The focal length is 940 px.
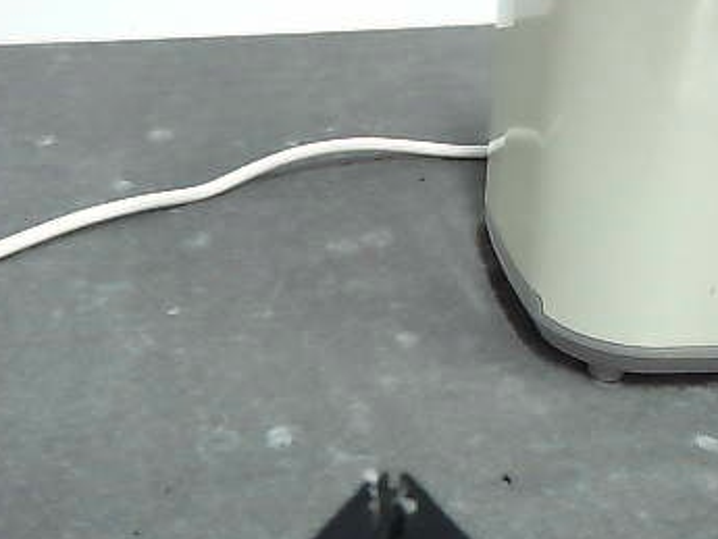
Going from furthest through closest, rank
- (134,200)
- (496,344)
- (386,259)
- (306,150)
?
1. (306,150)
2. (134,200)
3. (386,259)
4. (496,344)

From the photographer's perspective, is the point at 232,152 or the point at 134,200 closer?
the point at 134,200

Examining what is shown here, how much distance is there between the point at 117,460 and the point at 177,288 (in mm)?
110

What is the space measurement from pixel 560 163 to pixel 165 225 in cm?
21.3

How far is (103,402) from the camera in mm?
341

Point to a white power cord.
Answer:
(65, 227)

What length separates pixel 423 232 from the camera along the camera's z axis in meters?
0.448

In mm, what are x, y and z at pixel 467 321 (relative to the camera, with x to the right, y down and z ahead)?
(44, 21, 382)

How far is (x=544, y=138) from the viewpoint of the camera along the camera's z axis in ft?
1.064

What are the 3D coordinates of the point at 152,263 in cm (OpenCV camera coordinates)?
(-9.2, -0.3, 42.5)

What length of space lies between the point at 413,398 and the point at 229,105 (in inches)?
12.14

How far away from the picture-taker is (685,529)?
0.282m

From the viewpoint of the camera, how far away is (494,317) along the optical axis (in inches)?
15.14

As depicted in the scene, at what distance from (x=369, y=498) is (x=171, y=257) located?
12.74 inches

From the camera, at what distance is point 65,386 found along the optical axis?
0.348 metres

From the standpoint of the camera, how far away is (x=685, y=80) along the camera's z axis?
27.8cm

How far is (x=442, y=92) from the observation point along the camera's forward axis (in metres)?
0.609

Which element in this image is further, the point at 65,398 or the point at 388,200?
the point at 388,200
